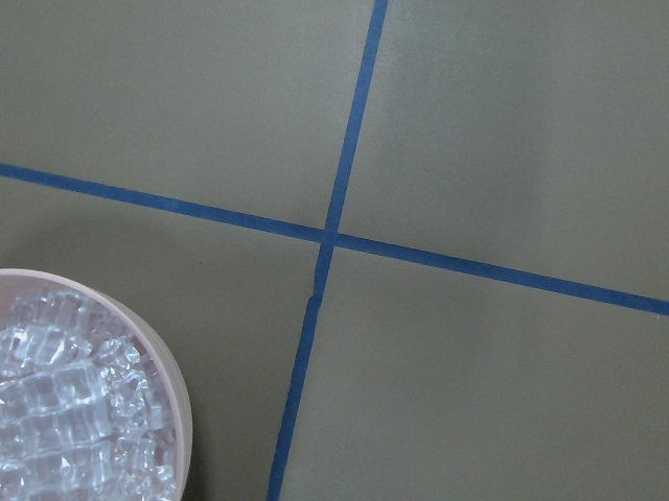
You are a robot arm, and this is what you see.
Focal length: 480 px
Range to point column 597, row 174, in mm?
Around 355 millimetres.
what depth is point column 166, row 166 at
(Unit: mm)
Close to 366 millimetres.
What's the depth of point column 297, row 311 in this frame, in mm?
Depth: 355 millimetres.
In this picture, how far from the camera is point column 624, row 313, in mm?
It's roughly 347 millimetres from the lens.
Distance of point column 462, row 243 relative to point column 624, row 313, in mm?
My estimate is 125 millimetres.
